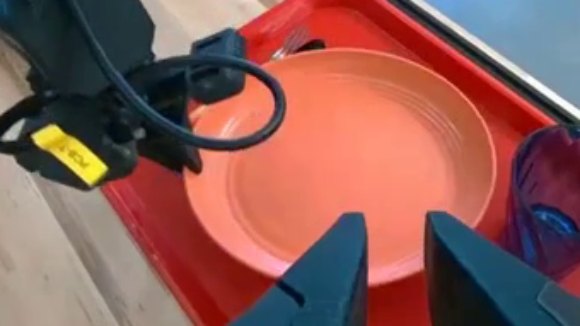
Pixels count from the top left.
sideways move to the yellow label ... left by 177 millimeters
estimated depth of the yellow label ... 310 millimeters
